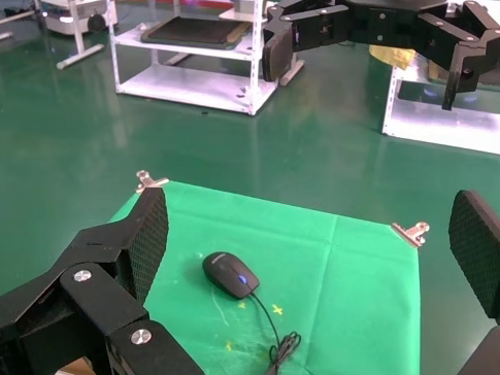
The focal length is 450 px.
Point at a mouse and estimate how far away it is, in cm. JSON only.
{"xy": [230, 275], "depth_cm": 70.6}
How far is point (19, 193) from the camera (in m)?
1.989
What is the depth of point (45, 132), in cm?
243.0
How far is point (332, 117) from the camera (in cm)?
272.0
